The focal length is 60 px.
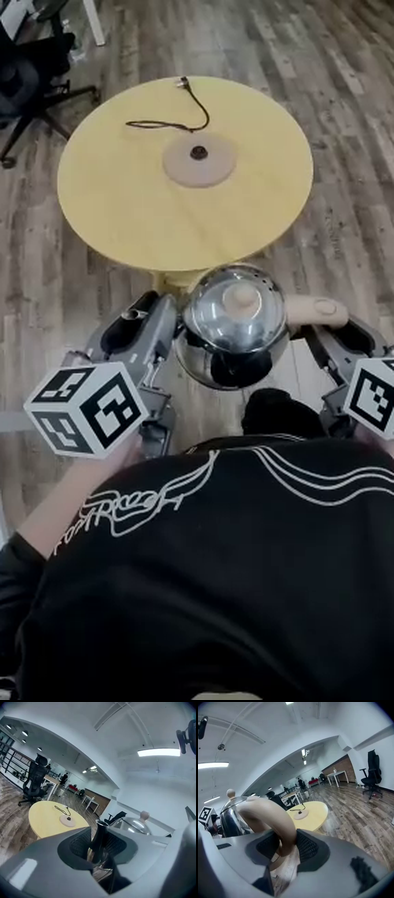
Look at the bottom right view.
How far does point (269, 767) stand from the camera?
2.016 m

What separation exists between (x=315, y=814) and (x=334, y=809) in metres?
1.377

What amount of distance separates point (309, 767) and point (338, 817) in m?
5.451

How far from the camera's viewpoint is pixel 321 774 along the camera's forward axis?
515.9cm

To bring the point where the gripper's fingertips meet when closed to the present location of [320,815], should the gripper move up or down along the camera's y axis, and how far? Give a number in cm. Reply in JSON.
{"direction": "down", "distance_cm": 7.2}

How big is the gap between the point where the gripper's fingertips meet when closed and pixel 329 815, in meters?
1.614

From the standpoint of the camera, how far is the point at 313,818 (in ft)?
1.515

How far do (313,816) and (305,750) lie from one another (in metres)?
4.234

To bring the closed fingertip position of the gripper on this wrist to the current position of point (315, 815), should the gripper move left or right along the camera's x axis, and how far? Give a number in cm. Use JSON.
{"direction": "right", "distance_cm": 19.3}

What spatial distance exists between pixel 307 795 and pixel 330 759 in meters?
3.020

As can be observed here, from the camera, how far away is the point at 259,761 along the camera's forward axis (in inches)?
78.83

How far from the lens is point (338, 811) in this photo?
136.1 centimetres

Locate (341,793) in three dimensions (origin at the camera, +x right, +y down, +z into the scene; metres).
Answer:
(1.885, -0.261, 2.138)

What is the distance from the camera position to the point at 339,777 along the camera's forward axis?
3.468m

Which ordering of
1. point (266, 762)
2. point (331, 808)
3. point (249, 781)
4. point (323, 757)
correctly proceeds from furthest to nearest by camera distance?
point (323, 757), point (249, 781), point (266, 762), point (331, 808)

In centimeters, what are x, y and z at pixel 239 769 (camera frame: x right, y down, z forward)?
(-320.0, -180.3, 218.2)

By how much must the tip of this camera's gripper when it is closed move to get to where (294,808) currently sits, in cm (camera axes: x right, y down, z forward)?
(-0.4, 7.0, 75.4)

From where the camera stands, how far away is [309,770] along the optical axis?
530.4 centimetres

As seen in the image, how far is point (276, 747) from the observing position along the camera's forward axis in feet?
5.688

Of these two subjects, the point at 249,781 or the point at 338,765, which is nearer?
the point at 249,781

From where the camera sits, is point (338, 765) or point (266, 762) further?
point (338, 765)

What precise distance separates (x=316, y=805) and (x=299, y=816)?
24.6cm

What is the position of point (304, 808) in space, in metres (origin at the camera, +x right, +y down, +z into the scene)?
(0.104, 0.108, 0.690)

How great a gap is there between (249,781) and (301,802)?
309.4 cm

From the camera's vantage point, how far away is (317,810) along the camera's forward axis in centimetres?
53.8

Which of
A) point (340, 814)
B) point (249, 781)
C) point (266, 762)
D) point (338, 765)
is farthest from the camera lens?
point (338, 765)

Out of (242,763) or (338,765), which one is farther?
(338,765)
